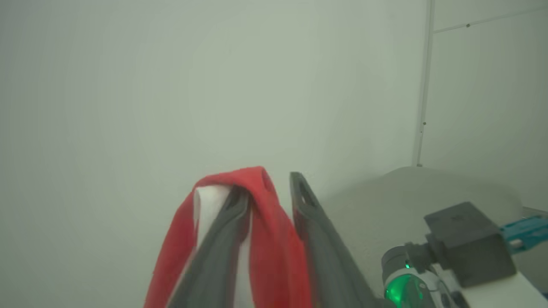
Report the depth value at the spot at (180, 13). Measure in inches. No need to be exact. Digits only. 20
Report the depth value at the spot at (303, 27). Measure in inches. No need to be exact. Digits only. 28
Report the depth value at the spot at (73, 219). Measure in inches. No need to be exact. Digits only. 18
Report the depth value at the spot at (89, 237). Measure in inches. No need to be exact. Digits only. 19
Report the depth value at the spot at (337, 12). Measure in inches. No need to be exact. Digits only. 31
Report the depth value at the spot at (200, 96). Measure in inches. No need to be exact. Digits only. 23
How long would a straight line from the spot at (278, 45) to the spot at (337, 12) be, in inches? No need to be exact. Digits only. 12
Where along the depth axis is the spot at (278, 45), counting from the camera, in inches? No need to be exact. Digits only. 27
